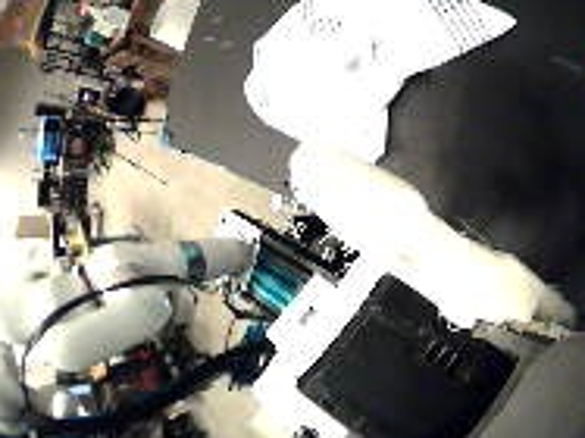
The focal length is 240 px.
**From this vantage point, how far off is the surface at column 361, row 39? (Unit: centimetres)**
23.6 cm

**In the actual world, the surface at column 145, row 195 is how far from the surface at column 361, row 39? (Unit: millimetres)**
2785 mm

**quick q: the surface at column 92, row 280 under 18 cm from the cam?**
no

